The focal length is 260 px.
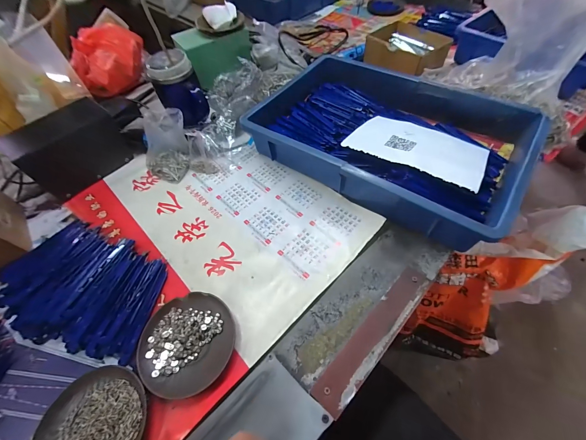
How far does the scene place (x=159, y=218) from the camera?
448 mm

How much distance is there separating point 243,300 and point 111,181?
373 millimetres

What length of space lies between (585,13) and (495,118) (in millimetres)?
160

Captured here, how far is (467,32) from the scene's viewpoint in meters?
0.604

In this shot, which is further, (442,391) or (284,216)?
(442,391)

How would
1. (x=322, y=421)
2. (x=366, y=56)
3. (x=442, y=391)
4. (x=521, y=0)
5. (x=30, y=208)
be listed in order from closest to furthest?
1. (x=322, y=421)
2. (x=521, y=0)
3. (x=30, y=208)
4. (x=366, y=56)
5. (x=442, y=391)

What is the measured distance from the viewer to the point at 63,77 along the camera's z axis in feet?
2.239

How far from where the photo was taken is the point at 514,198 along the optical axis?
0.325 meters

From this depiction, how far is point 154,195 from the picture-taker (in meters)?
0.482

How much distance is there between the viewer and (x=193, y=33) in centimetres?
60.5

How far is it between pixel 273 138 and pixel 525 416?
1083 mm

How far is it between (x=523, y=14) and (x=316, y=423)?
2.107 feet

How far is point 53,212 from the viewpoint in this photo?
1.551 ft

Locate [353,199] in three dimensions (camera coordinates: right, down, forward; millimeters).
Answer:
(102, -34, 439)

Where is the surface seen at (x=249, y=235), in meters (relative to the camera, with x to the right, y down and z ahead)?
(-0.069, 0.024, 0.415)

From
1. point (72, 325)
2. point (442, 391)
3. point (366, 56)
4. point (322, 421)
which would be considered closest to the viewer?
point (322, 421)

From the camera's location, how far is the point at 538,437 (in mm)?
755

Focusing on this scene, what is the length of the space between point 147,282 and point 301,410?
0.858ft

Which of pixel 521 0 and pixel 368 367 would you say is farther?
pixel 521 0

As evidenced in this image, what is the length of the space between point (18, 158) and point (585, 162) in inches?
78.12

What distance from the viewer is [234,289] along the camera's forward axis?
0.367m

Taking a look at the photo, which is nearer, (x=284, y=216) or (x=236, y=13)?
(x=284, y=216)

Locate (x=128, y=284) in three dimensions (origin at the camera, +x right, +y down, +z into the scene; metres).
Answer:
(-0.231, 0.090, 0.366)
